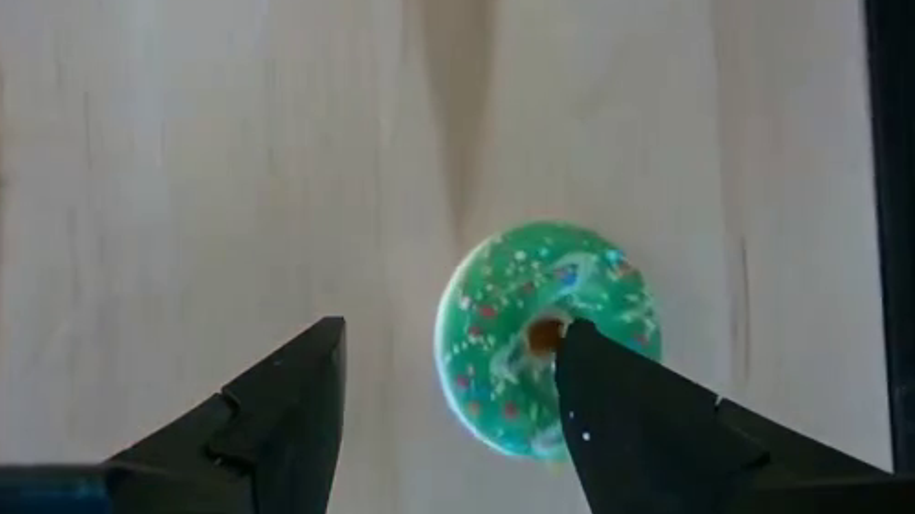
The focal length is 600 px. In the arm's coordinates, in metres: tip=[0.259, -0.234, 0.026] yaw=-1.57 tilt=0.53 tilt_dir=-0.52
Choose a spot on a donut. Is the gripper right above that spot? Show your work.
Donut: at (542, 276)
Going straight down, the gripper lands at: (416, 343)
Offset right in the image ≈ 0.025 m
Offset up in the image ≈ 0.015 m
Image right, in the arm's axes = (cos(yaw), sin(yaw)) = (cos(-1.57), sin(-1.57)) = (0.001, -1.000)
Image up, in the arm's axes = (-sin(yaw), cos(yaw)) = (1.000, 0.001)
Move = offset right × image right + offset up × image up = 0.025 × (0.001, -1.000) + 0.015 × (1.000, 0.001) = (0.015, -0.025) m
Target = tip + move = (0.259, -0.234) + (0.015, -0.025) = (0.274, -0.259) m
Distance to move = √(0.015² + (-0.025)²) = 0.029 m
Lined up (within 0.02 m)? 0.029 ≥ 0.02, so no
